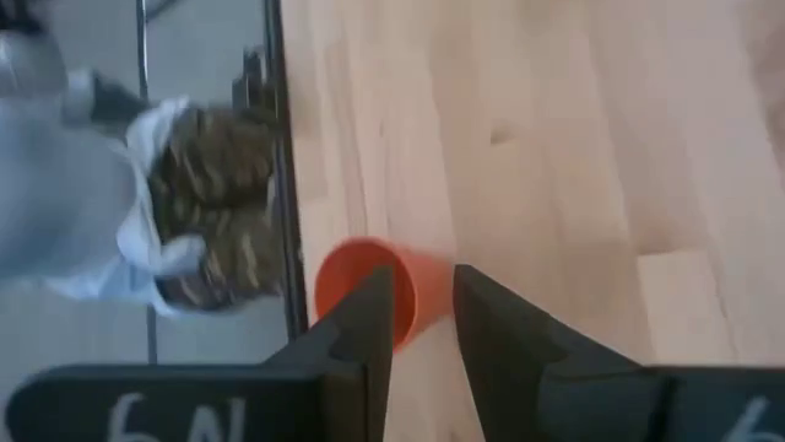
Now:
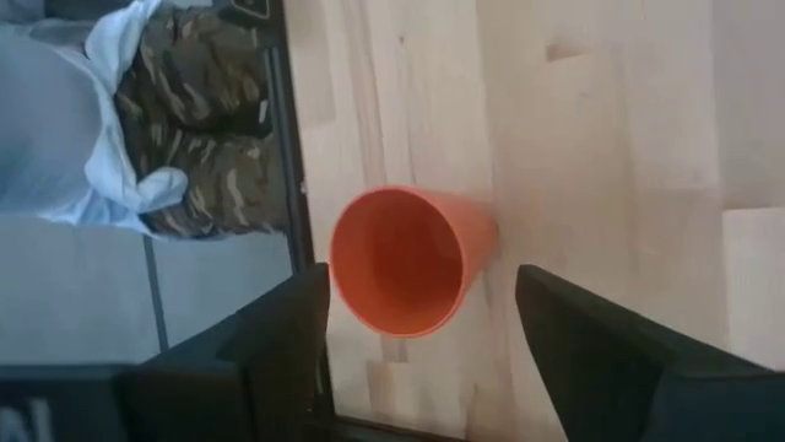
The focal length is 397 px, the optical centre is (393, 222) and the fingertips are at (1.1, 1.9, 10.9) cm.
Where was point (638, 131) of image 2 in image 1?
[563, 196]
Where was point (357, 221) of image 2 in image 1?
[338, 271]
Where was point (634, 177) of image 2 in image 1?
[564, 231]
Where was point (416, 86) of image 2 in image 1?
[392, 166]
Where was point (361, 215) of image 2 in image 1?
[341, 265]
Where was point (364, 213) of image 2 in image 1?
[344, 263]
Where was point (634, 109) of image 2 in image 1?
[559, 180]
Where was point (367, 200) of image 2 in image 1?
[346, 250]
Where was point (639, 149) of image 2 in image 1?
[566, 209]
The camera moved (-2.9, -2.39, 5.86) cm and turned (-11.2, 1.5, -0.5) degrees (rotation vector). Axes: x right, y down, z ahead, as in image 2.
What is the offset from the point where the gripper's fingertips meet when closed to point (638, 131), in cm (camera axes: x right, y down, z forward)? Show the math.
Same point in image 1: (563, 196)
Lens distortion: small
Without the rotation = (563, 196) rotated by (11.2, -1.5, 0.5) degrees = (557, 118)
Shift in x = 557 - 638 = -81 px
Pixels from centre = 557 - 393 = 164 px
Depth = (focal length * move right - pixels from centre * move ahead) / shift = (397 * (-2.9) - 164 * 5.86) / (-81) = (-1151.3 - 961.04) / (-81) = -2112.34 / (-81) = 26.1 cm
Right of the camera ≈ 16.3 cm
Down from the camera ≈ -6.0 cm
From the fingertips = (right, down, depth) - fingertips = (16.3, -6.0, 26.1) - (1.1, 1.9, 10.9) = (15.2, -7.9, 15.2) cm
Between the fingers? no
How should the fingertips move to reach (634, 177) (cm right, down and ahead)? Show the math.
Same point in image 1: (564, 231)
Lens distortion: small
Without the rotation = (564, 231) rotated by (11.2, -1.5, 0.5) degrees = (554, 154)
Shift in x = 554 - 634 = -80 px
Pixels from centre = 554 - 393 = 161 px
Depth = (focal length * move right - pixels from centre * move ahead) / shift = (397 * (-2.9) - 161 * 5.86) / (-80) = (-1151.3 - 943.46) / (-80) = -2094.76 / (-80) = 26.2 cm
Right of the camera ≈ 16.1 cm
Down from the camera ≈ -3.0 cm
From the fingertips = (right, down, depth) - fingertips = (16.1, -3.0, 26.2) - (1.1, 1.9, 10.9) = (15.0, -4.9, 15.3) cm
Between the fingers? no
